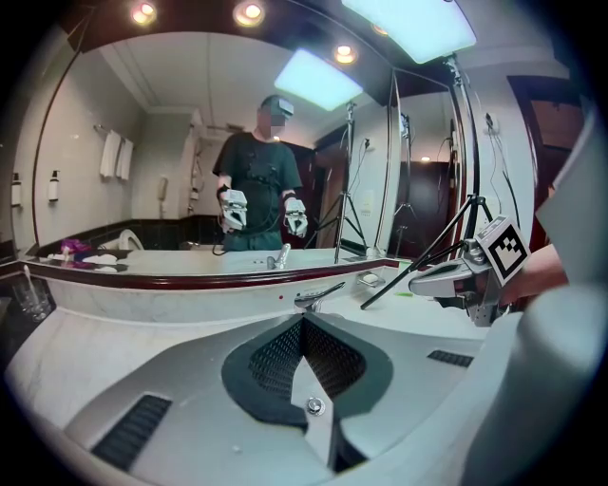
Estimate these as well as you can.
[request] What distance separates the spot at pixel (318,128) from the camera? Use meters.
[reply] 1.510 meters from the camera.
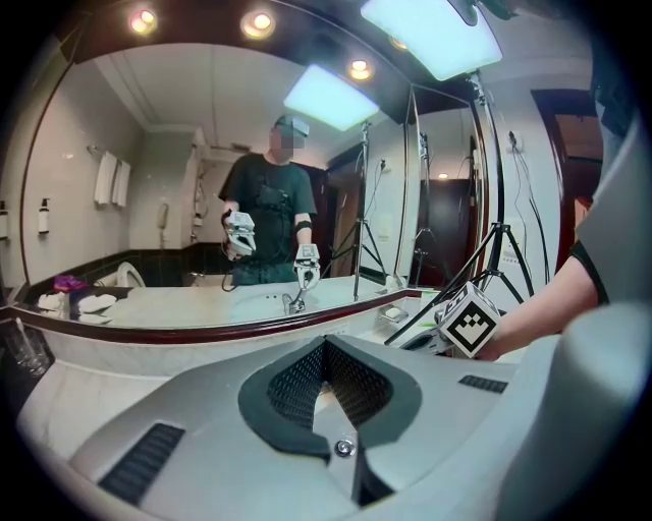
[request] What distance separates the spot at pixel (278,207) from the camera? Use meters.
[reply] 0.817 meters from the camera.
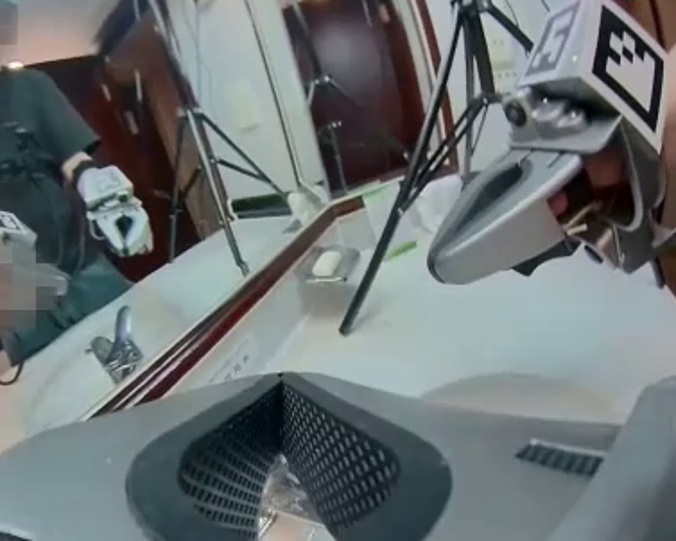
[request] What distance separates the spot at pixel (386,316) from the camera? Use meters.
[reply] 0.440 meters from the camera.
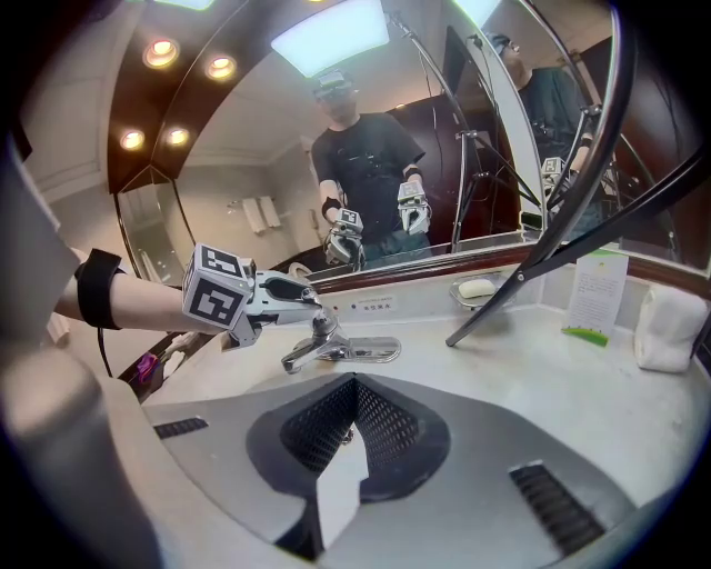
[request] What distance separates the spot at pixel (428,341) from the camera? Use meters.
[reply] 0.299 meters from the camera.
